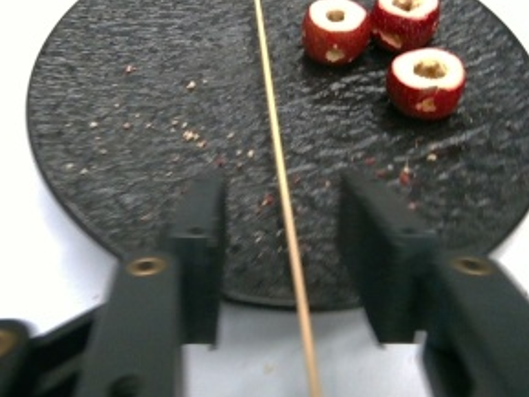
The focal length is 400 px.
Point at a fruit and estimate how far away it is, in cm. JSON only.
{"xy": [334, 26], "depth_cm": 17.1}
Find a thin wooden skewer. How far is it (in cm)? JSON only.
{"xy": [302, 302], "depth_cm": 11.2}
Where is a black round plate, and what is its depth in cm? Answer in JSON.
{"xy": [149, 97], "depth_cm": 17.0}
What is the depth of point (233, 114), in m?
0.17
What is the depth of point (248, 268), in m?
0.12
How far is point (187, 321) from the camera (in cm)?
7.6
